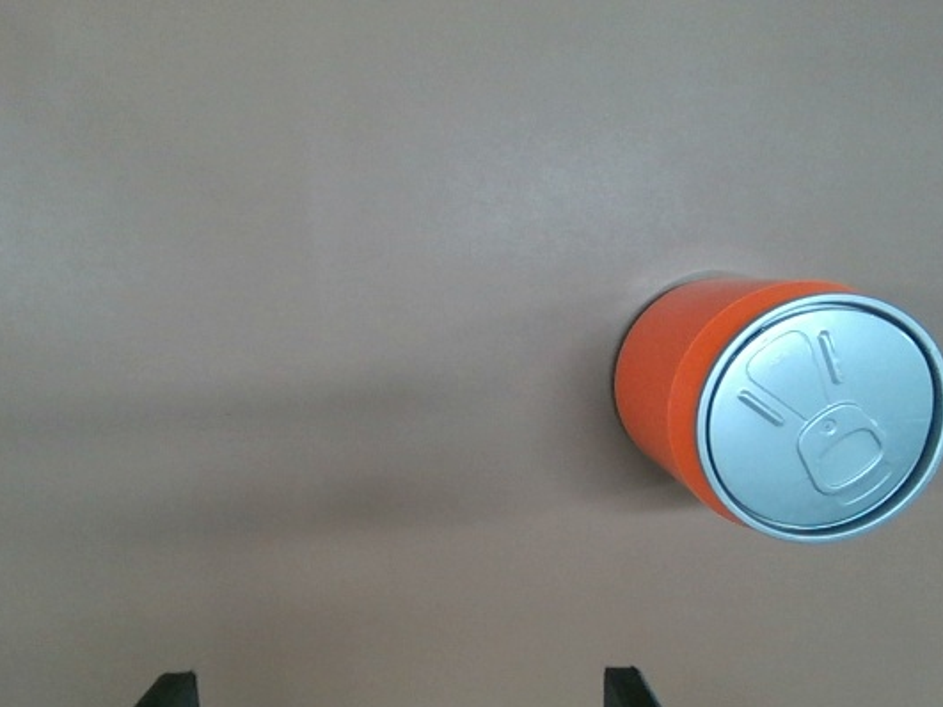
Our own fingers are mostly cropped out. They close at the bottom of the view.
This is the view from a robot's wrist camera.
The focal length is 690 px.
camera to the orange can distance pls
It's 434 millimeters away.

Give the up/down error between the gripper's forward axis and the orange can, measured in the wrist camera view.
Target offset 46 millimeters up.

Where's the orange can relative to the claw, left or right?
It's right for the orange can.

